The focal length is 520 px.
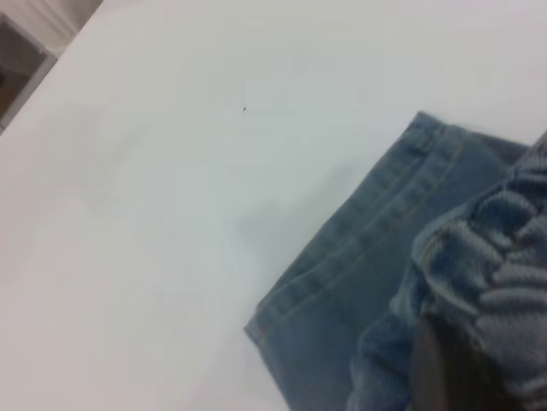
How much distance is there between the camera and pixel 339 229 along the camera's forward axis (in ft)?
1.155

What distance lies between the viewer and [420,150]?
1.140 ft

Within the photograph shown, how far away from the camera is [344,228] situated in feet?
1.149

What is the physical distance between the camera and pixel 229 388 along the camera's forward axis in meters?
0.344

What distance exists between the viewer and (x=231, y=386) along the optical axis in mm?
344

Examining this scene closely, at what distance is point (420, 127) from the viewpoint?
353 mm

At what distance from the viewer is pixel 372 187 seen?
0.354 metres
